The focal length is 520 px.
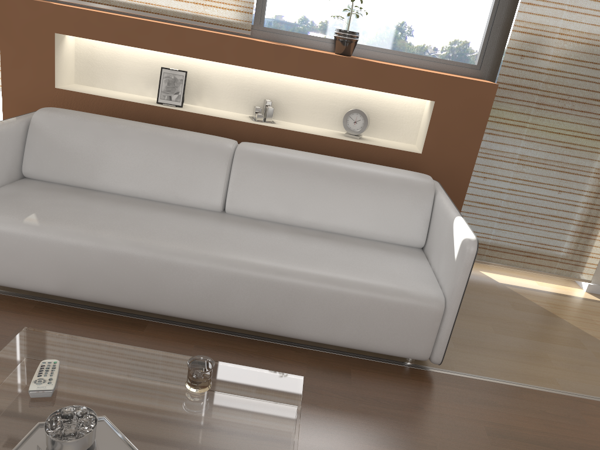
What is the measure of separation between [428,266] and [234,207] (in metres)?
1.00

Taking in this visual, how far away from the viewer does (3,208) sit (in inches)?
88.3

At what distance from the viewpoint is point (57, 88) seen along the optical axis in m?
3.13

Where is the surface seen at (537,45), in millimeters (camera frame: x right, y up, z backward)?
(1348, 1021, -2954)

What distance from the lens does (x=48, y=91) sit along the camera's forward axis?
123 inches

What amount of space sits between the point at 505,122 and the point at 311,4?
1.38m

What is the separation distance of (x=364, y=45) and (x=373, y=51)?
64mm

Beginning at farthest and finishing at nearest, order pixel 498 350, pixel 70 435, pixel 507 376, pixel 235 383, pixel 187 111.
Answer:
pixel 187 111 > pixel 498 350 > pixel 507 376 > pixel 235 383 > pixel 70 435

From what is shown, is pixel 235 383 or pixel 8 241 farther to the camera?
pixel 8 241

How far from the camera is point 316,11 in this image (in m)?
3.21

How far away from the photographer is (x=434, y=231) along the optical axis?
8.38 ft

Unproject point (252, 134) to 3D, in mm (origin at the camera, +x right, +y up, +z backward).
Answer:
(-286, 549, -3153)

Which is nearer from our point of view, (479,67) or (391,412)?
(391,412)

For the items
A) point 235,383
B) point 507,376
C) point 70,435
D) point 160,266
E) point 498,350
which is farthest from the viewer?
point 498,350

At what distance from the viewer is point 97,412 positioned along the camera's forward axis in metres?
1.37

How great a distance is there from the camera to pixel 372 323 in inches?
86.3

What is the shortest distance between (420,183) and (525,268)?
127 centimetres

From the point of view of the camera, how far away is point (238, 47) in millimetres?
2982

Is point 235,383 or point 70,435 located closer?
point 70,435

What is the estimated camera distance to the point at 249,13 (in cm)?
299

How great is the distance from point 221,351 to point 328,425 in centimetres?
57

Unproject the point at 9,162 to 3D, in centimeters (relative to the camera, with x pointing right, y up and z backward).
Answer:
(-143, 31, -256)

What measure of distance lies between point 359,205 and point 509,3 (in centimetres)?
161
